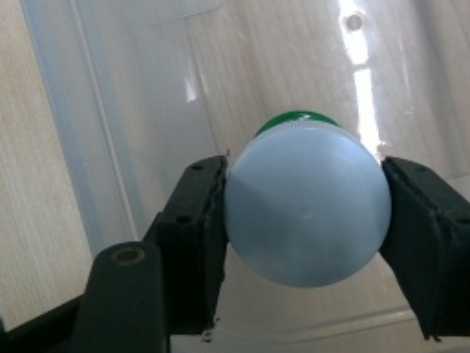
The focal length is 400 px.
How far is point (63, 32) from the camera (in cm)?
16.7
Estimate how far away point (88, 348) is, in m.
0.050
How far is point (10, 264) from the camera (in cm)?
18.3
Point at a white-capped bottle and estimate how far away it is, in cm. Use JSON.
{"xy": [304, 209], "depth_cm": 8.8}
